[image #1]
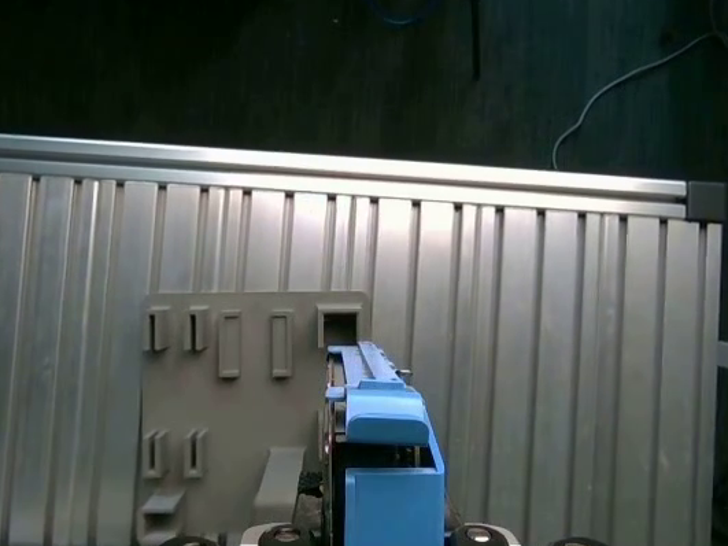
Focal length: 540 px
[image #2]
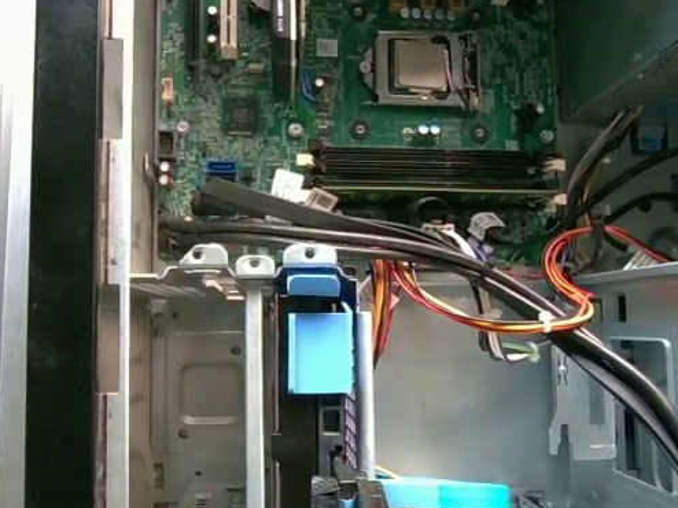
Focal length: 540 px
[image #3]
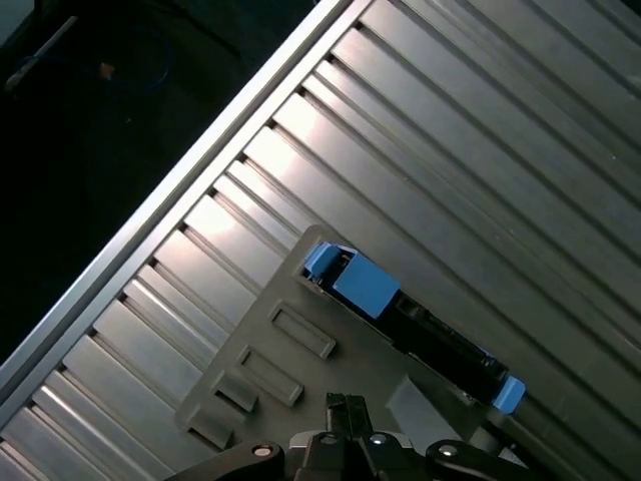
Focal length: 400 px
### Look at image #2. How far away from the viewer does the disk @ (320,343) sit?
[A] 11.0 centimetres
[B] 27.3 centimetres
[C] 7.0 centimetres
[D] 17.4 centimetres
D

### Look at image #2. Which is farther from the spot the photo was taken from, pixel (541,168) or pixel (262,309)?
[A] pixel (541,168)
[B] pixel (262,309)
A

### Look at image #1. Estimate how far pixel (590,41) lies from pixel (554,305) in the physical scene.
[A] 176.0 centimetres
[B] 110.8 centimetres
B

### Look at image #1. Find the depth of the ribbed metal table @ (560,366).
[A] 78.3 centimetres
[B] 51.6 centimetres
B

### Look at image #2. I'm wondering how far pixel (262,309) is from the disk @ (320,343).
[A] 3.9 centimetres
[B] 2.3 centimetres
B

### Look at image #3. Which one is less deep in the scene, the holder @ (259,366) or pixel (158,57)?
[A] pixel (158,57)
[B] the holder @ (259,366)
B

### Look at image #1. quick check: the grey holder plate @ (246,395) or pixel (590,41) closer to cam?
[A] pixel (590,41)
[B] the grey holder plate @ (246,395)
B

